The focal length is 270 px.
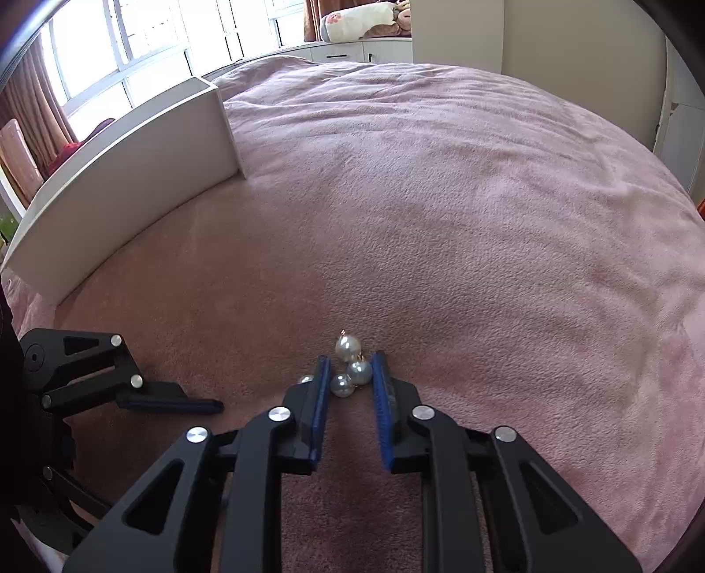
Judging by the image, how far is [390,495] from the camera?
8.3 cm

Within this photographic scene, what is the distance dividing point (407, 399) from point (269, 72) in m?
0.76

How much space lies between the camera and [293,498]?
0.09 m

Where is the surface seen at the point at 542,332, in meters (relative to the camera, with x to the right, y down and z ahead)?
(0.089, 0.018, 0.104)

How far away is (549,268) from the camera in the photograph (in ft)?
0.40

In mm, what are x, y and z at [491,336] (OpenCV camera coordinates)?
(62, 19, 109)

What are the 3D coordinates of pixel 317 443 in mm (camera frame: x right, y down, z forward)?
(-10, 45, 72)

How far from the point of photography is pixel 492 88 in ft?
1.02

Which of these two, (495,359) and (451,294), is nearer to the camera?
(495,359)

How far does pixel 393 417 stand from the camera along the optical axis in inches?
3.00

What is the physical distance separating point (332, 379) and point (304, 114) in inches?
12.48

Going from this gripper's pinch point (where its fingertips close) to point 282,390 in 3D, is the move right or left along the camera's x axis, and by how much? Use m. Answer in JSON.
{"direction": "left", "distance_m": 0.033}

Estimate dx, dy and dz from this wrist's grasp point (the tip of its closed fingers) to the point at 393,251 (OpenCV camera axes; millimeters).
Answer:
(21, -59, 15)

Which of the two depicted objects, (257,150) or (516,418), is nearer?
(516,418)

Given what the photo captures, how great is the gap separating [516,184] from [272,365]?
0.661 feet

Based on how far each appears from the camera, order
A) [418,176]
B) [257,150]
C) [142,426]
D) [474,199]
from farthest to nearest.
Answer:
[257,150]
[418,176]
[474,199]
[142,426]

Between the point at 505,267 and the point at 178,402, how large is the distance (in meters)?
0.18

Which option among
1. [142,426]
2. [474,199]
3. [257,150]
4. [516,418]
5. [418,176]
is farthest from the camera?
[257,150]

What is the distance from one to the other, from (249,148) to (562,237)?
305mm

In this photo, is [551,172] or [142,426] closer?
[142,426]

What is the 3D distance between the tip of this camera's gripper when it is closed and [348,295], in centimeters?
3.6

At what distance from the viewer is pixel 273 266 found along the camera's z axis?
0.15 m

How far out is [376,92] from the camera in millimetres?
332

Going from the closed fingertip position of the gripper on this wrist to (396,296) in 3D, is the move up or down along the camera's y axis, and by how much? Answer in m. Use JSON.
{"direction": "up", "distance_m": 0.035}

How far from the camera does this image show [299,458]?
0.06m

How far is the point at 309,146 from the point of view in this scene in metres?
0.23

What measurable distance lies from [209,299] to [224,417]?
0.236ft
